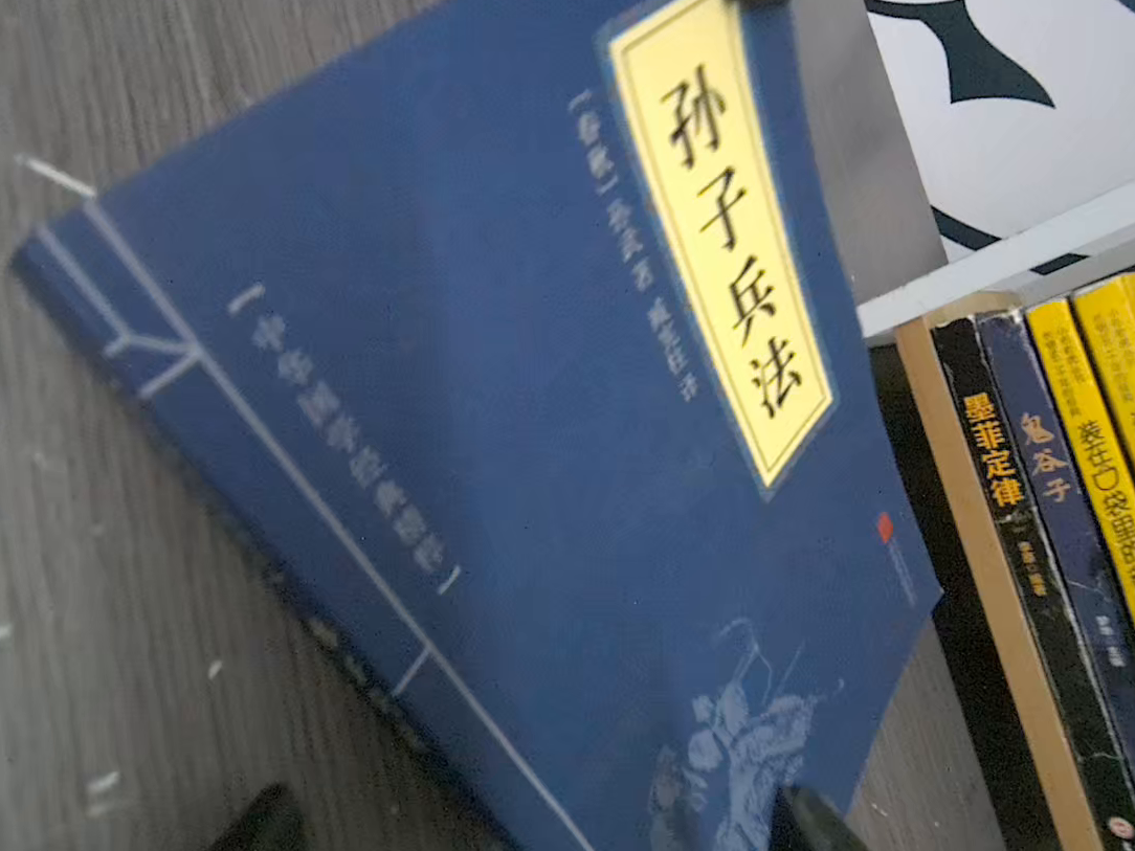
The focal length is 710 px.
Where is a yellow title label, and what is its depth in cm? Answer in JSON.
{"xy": [677, 56], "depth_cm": 12.5}
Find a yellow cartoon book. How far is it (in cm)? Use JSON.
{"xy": [1075, 392], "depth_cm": 22.8}
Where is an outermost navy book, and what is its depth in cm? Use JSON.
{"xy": [1054, 483], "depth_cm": 23.5}
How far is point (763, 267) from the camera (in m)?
0.152
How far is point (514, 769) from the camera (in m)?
0.109
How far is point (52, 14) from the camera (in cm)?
10.9
